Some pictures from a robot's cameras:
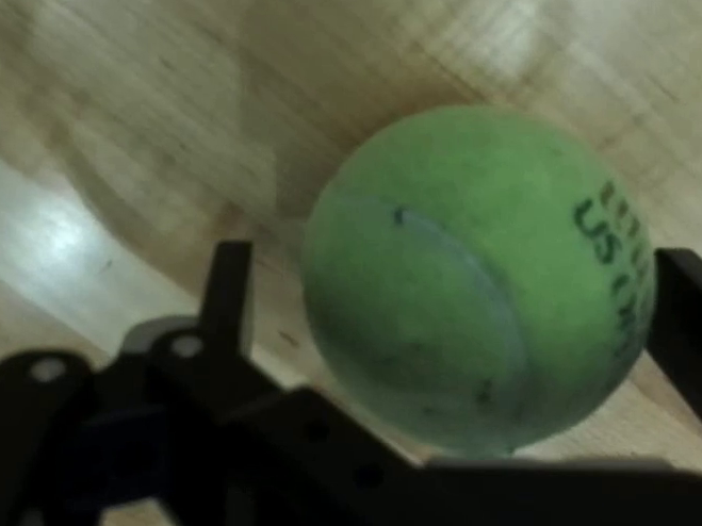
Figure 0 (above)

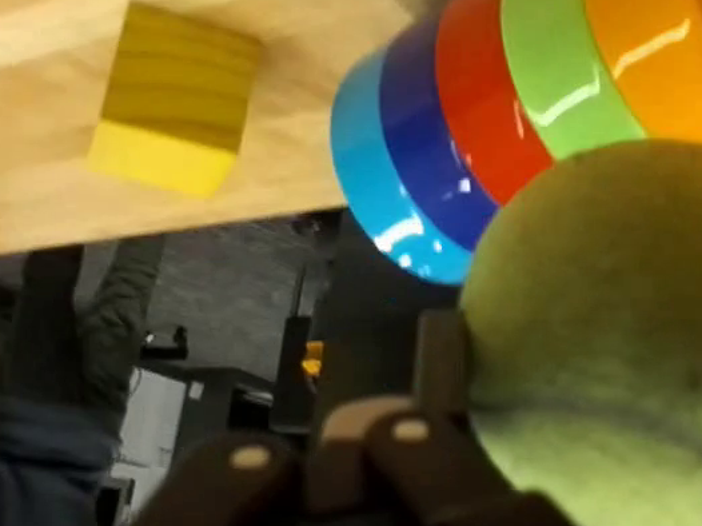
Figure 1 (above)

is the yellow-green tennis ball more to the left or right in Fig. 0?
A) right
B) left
A)
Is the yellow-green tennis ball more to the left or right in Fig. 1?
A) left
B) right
B)
